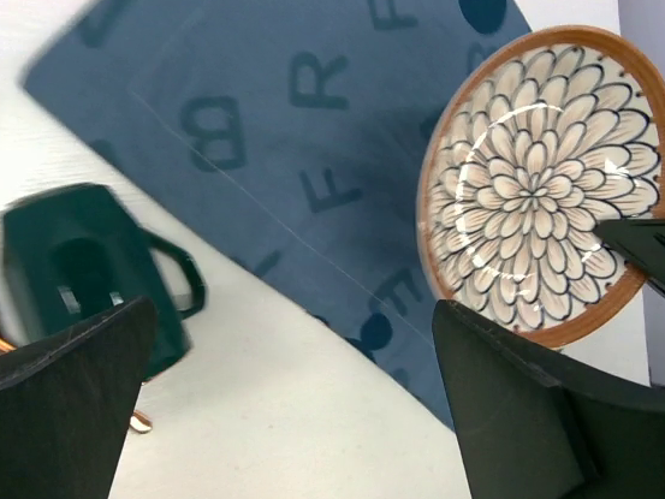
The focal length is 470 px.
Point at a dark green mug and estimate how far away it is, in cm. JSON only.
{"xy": [77, 253], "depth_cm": 23.9}
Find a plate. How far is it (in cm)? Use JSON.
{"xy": [558, 138], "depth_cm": 32.1}
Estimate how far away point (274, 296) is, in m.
0.372
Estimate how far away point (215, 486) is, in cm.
35.1
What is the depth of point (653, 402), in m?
0.066
